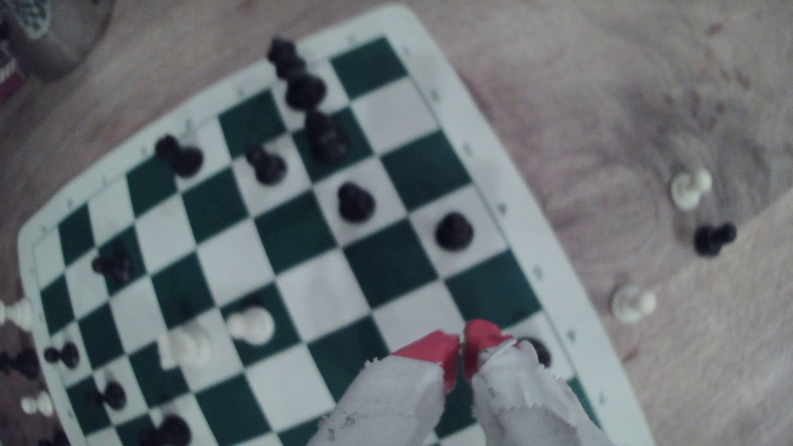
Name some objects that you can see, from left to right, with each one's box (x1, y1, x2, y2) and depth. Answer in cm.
1. green and white chessboard: [19, 6, 653, 446], 24.7 cm
2. white chess piece: [21, 391, 54, 418], 22.9 cm
3. black chess piece: [44, 342, 80, 369], 23.3 cm
4. black chess piece: [87, 382, 127, 410], 22.6 cm
5. black chess piece: [92, 250, 133, 285], 24.1 cm
6. black chess piece: [155, 135, 204, 178], 24.9 cm
7. white chess piece: [157, 325, 213, 370], 22.2 cm
8. white chess piece: [226, 306, 275, 346], 22.8 cm
9. black chess piece: [246, 147, 287, 185], 24.8 cm
10. black chess piece: [285, 71, 327, 111], 25.2 cm
11. black chess piece: [305, 110, 350, 163], 24.6 cm
12. black chess piece: [337, 182, 376, 223], 23.3 cm
13. black chess piece: [435, 211, 474, 251], 22.9 cm
14. white chess piece: [611, 285, 657, 324], 21.3 cm
15. white chess piece: [671, 169, 712, 211], 22.7 cm
16. black chess piece: [694, 223, 737, 257], 22.1 cm

